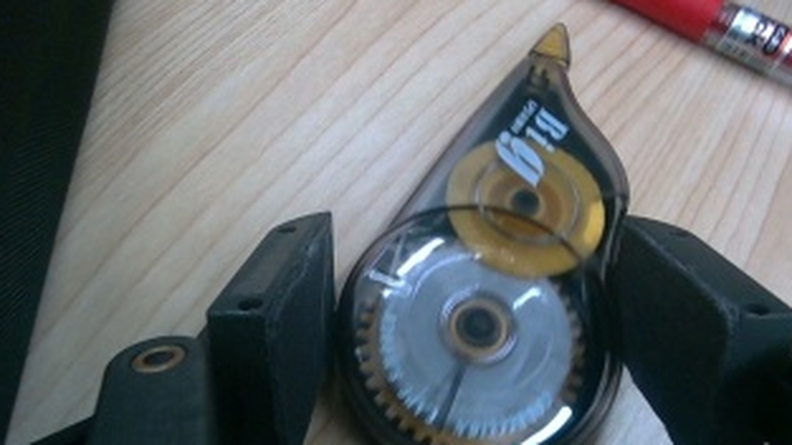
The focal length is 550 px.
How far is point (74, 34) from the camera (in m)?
0.121
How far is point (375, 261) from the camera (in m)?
0.090
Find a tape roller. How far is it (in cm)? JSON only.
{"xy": [479, 347], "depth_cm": 8.5}
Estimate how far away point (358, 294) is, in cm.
8.9
